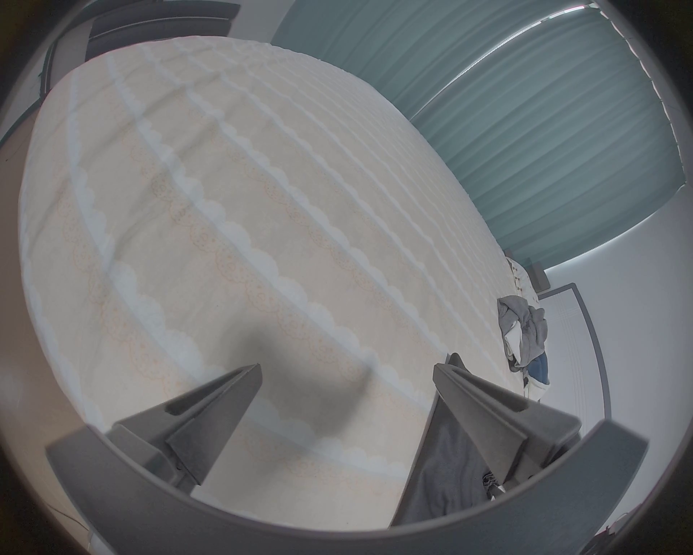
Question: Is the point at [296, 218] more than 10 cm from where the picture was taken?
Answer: yes

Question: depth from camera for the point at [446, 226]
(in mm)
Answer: 398

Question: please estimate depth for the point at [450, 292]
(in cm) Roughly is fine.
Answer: 29

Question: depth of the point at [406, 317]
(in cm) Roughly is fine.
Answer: 20

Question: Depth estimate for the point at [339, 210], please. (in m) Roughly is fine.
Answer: 0.20

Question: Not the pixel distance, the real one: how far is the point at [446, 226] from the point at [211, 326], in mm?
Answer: 462

